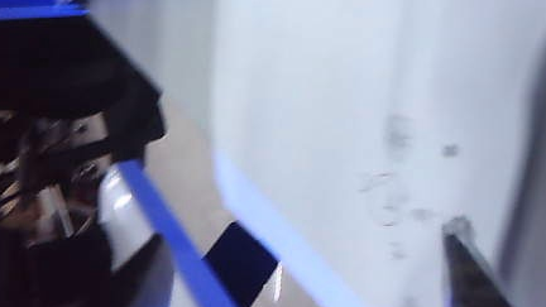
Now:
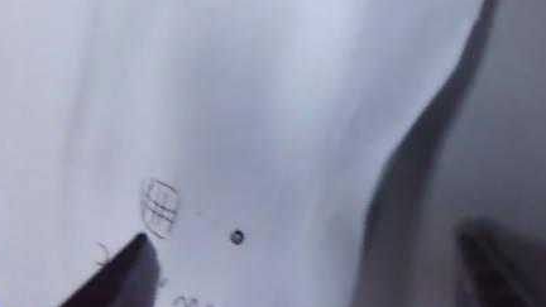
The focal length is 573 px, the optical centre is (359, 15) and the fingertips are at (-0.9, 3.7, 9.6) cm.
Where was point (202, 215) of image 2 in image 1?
[428, 137]
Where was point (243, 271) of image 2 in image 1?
[457, 178]
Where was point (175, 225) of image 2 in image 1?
[411, 149]
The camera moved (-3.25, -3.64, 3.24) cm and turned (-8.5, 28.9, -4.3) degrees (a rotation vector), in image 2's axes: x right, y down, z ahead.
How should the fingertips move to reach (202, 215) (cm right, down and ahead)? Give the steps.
Match in image 1: (428, 137)
Lens distortion: small
With the camera's turn undone = (428, 137) rotated by (8.5, -28.9, 4.3) degrees = (122, 48)
Shift in y = 48 - 215 = -167 px
Pixels from centre = 48 - 15 = 33 px
Depth = (focal length * move down - pixels from centre * move ahead) / shift = (573 * (-3.64) - 33 * 3.24) / (-167) = (-2085.72 - 106.92) / (-167) = -2192.64 / (-167) = 13.1 cm
Right of the camera = (x - centre x) * depth / focal length = (202 - 359) * 13.1 / 573 = -3.6 cm
Down from the camera = (y - centre y) * depth / focal length = (215 - 15) * 13.1 / 573 = 4.6 cm
Offset = (right, down, depth) - fingertips = (-3.6, 4.6, 13.1) - (-0.9, 3.7, 9.6) = (-2.7, 0.9, 3.5) cm
Would the fingertips close on that exact spot? no
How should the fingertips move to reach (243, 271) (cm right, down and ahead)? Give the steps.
Match in image 1: (457, 178)
Lens distortion: small
With the camera's turn undone = (457, 178) rotated by (8.5, -28.9, 4.3) degrees = (151, 89)
Shift in y = 89 - 271 = -182 px
Pixels from centre = 89 - 15 = 74 px
Depth = (focal length * move down - pixels from centre * move ahead) / shift = (573 * (-3.64) - 74 * 3.24) / (-182) = (-2085.72 - 239.76) / (-182) = -2325.48 / (-182) = 12.8 cm
Right of the camera = (x - centre x) * depth / focal length = (243 - 359) * 12.8 / 573 = -2.6 cm
Down from the camera = (y - centre y) * depth / focal length = (271 - 15) * 12.8 / 573 = 5.7 cm
Offset = (right, down, depth) - fingertips = (-2.6, 5.7, 12.8) - (-0.9, 3.7, 9.6) = (-1.7, 2.0, 3.2) cm
Would the fingertips close on that exact spot? no
